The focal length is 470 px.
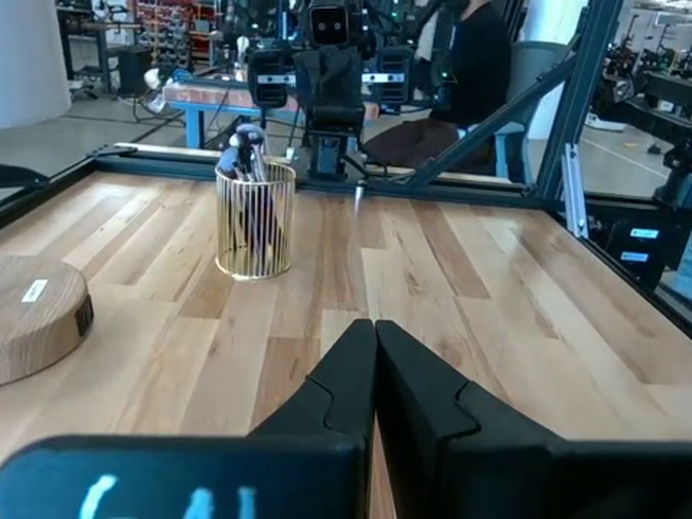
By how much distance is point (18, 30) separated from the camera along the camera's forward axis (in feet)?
0.812

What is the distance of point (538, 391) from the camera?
363 millimetres

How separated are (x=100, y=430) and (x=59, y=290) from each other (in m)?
0.131

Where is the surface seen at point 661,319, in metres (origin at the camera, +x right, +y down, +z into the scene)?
(0.324, 0.062, 0.482)

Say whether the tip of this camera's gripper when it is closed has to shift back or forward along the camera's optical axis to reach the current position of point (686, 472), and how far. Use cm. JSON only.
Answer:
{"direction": "back", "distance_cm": 7.4}

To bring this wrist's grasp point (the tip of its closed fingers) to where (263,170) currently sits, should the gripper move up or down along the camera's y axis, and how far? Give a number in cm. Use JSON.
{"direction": "up", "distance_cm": 10.5}

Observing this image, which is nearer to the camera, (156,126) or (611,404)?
(611,404)

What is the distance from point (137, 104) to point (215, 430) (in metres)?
5.067

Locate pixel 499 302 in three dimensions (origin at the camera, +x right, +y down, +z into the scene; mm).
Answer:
(158, 44, 483)

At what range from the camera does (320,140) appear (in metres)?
0.712

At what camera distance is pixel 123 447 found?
3.3cm

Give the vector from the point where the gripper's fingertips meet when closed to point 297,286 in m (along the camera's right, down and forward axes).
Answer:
(-0.057, 0.007, 0.360)

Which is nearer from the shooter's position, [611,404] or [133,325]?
[611,404]

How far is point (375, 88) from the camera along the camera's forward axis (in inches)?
21.69

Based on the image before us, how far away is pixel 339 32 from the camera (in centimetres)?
53.0

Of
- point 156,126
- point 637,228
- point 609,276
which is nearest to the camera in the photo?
point 609,276

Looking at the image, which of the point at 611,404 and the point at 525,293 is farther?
the point at 525,293

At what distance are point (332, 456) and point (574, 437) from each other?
0.347 metres

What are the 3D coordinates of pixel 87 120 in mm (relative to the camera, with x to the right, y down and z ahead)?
(-2341, -1257, 4155)

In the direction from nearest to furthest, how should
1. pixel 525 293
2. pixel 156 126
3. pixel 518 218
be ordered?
pixel 525 293 → pixel 518 218 → pixel 156 126

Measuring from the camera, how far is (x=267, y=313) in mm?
421

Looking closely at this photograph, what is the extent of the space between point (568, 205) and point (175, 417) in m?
0.638

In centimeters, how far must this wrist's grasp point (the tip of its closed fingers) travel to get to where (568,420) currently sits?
29.2

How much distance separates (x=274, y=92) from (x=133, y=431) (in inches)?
16.15

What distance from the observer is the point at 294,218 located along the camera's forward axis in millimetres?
635

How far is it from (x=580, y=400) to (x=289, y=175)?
0.324m

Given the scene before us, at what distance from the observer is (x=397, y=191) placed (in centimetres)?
76.2
